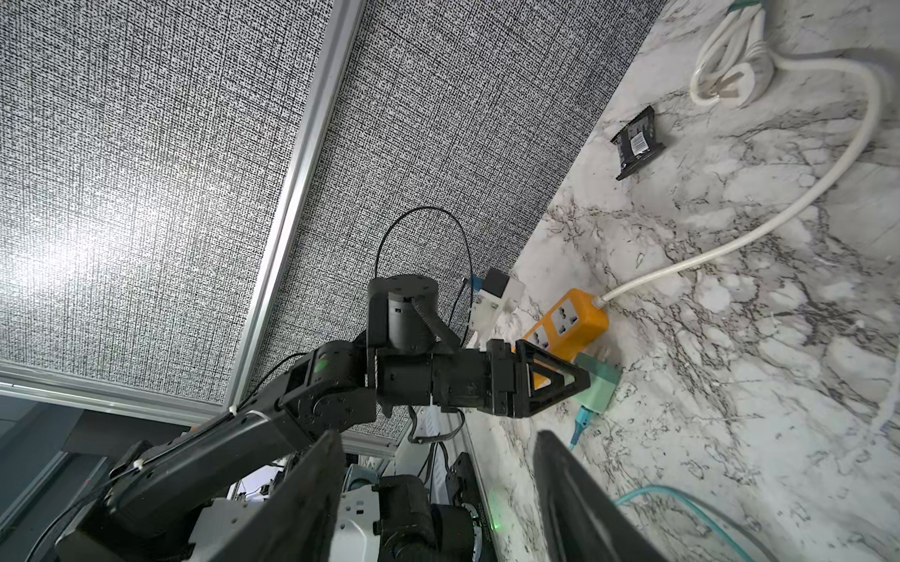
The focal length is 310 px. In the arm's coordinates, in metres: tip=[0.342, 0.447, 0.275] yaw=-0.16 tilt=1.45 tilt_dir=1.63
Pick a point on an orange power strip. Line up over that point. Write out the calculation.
Orange power strip: pixel (573, 324)
Where the gripper would land: (847, 554)
Error right in the picture ~ -0.084 m
Error up in the picture ~ 0.202 m
Picture right, in the arm's axes = (cos(yaw), sin(yaw)) = (cos(-0.16), sin(-0.16)) = (0.987, -0.159)
Picture up, in the arm's axes = (-sin(yaw), cos(yaw)) = (0.159, 0.987)
Move = error right * picture right + error up * picture up = -0.084 * (0.987, -0.159) + 0.202 * (0.159, 0.987) = (-0.051, 0.213) m
New position = tip + move = (0.342, 0.447) + (-0.051, 0.213) = (0.291, 0.660) m
Length of the move = sqrt((-0.051)**2 + 0.213**2) = 0.219 m
Lined up already (within 0.02 m)? 0.219 >= 0.02, so no
